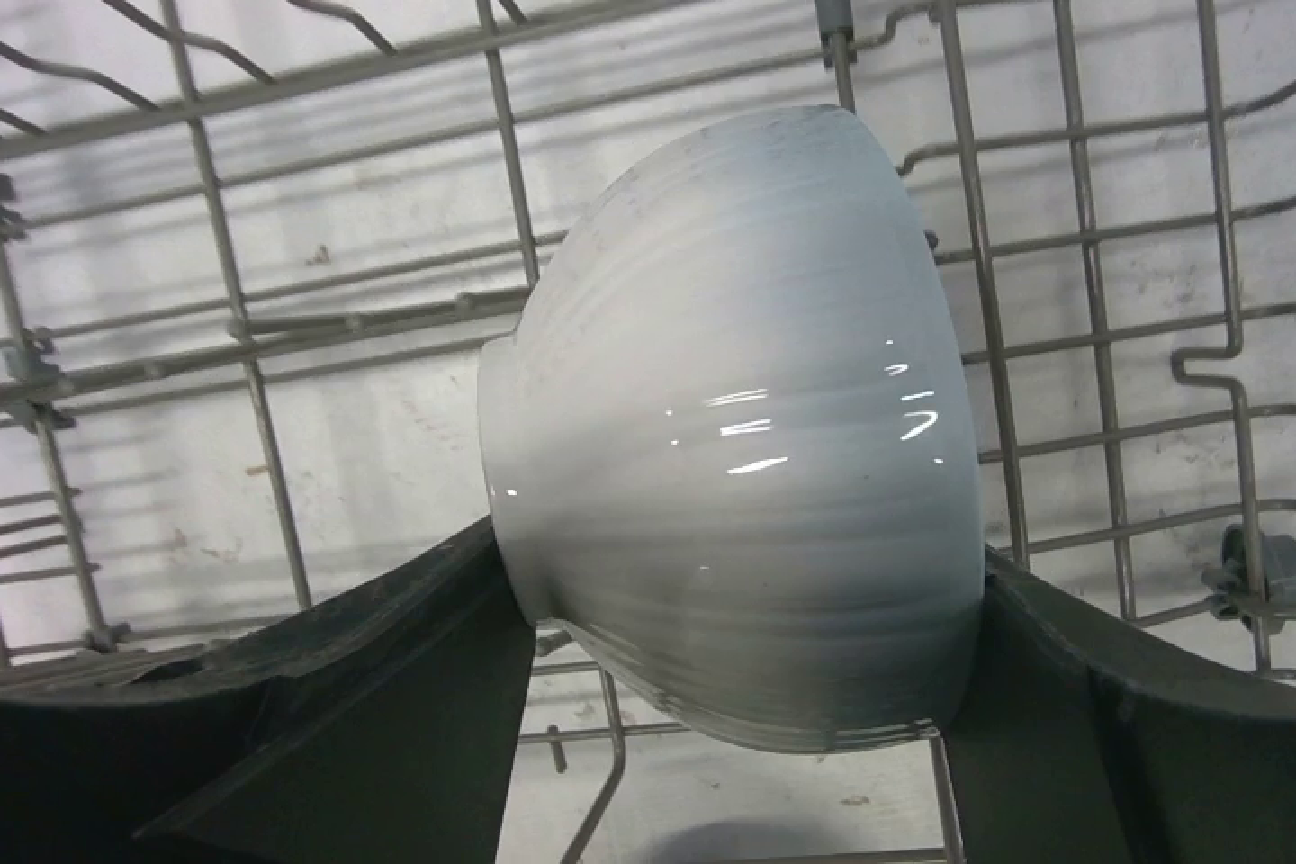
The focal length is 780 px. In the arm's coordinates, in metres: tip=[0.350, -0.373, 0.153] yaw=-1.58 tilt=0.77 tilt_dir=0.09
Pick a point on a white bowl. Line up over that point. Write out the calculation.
White bowl: pixel (728, 436)
Where the gripper would land: (732, 529)
Offset right in the image ≈ 0.006 m
Offset up in the image ≈ 0.023 m
Image right, in the arm's axes = (cos(yaw), sin(yaw)) = (cos(-1.58), sin(-1.58)) = (-0.009, -1.000)
Image up, in the arm's axes = (-sin(yaw), cos(yaw)) = (1.000, -0.009)
Move = offset right · image right + offset up · image up = 0.006 · (-0.009, -1.000) + 0.023 · (1.000, -0.009) = (0.023, -0.006) m
Goal = tip + move = (0.350, -0.373) + (0.023, -0.006) = (0.373, -0.379) m
Distance to move = √(0.023² + (-0.006)²) = 0.024 m
Already lined up (within 0.02 m)? 0.024 ≥ 0.02, so no
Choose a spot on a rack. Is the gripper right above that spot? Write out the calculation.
Rack: pixel (54, 396)
Where the gripper would land: (732, 529)
Offset right in the image ≈ -0.311 m
Offset up in the image ≈ 0.012 m
Image right, in the arm's axes = (cos(yaw), sin(yaw)) = (cos(-1.58), sin(-1.58)) = (-0.009, -1.000)
Image up, in the arm's axes = (-sin(yaw), cos(yaw)) = (1.000, -0.009)
Move = offset right · image right + offset up · image up = -0.311 · (-0.009, -1.000) + 0.012 · (1.000, -0.009) = (0.015, 0.311) m
Goal = tip + move = (0.350, -0.373) + (0.015, 0.311) = (0.365, -0.062) m
Distance to move = √(0.015² + 0.311²) = 0.311 m
Lined up (within 0.02 m)? 0.311 ≥ 0.02, so no
